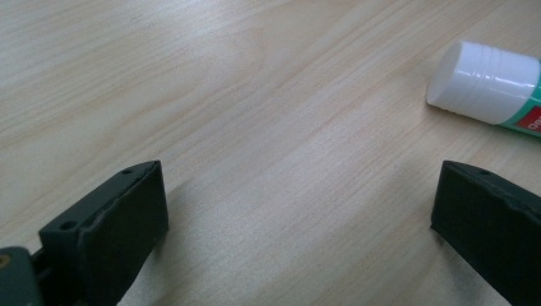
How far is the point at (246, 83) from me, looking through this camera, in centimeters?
about 12.7 cm
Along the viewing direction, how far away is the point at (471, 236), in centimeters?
about 7.2 cm
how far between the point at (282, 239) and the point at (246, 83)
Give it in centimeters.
about 7.0 cm
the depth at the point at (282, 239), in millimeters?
about 97 mm
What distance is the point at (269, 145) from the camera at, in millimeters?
about 113 mm
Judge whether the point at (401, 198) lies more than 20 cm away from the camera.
no
